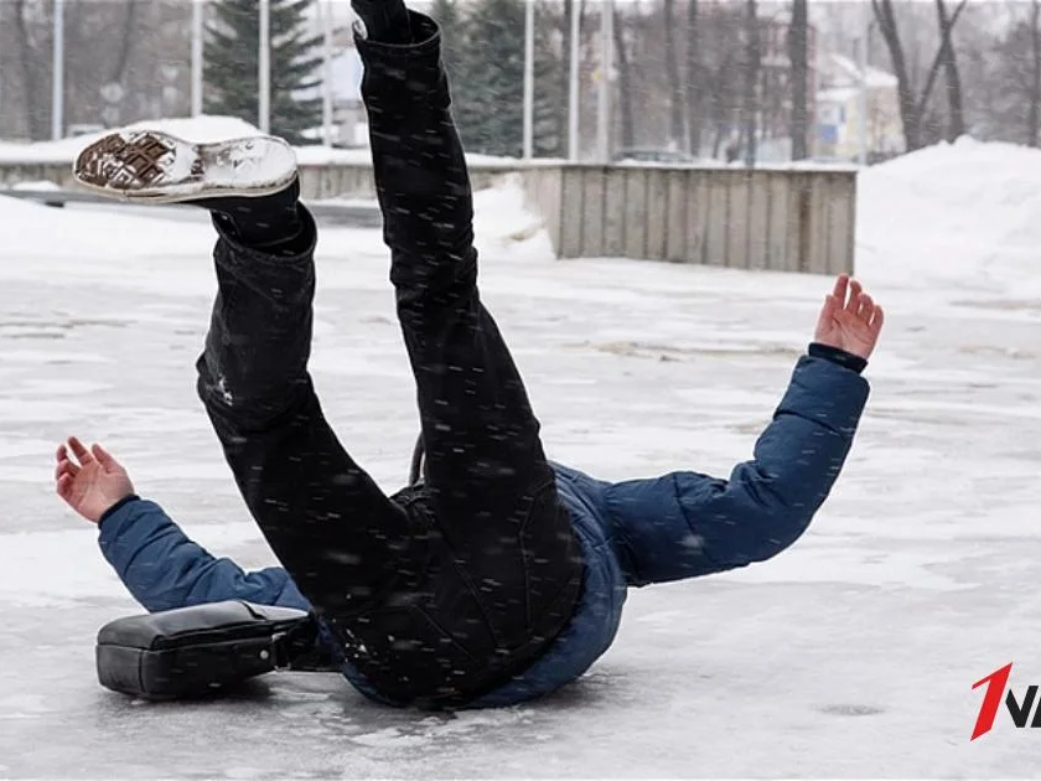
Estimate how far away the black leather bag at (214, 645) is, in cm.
347.3
